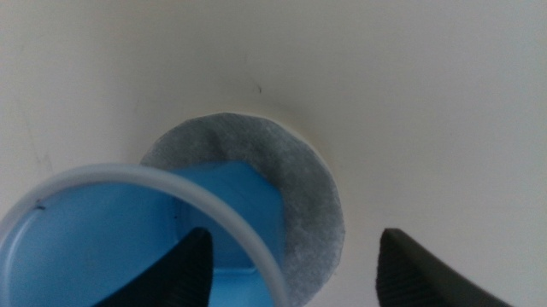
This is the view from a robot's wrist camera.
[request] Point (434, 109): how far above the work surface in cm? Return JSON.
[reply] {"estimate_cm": 0.0}
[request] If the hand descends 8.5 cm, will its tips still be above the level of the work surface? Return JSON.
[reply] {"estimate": false}
